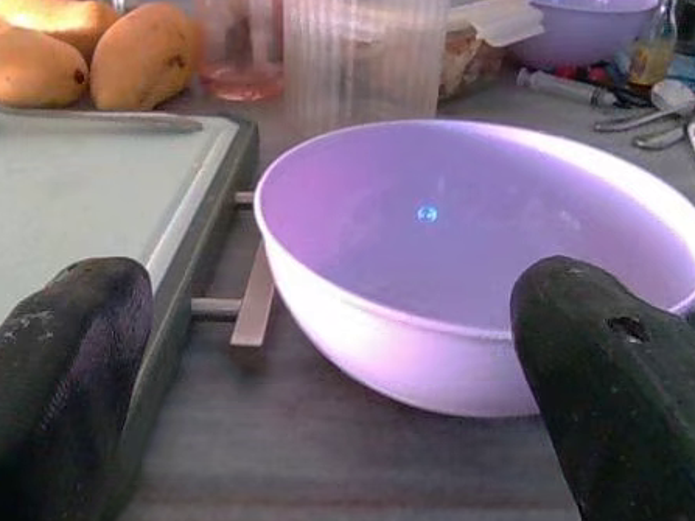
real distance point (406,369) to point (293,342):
7.2 cm
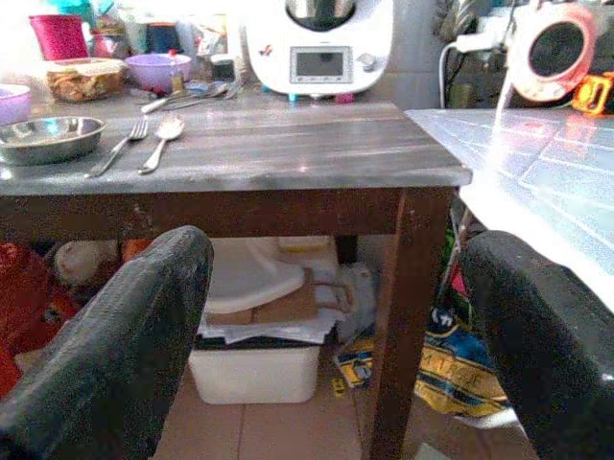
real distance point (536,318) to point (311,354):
83.7 cm
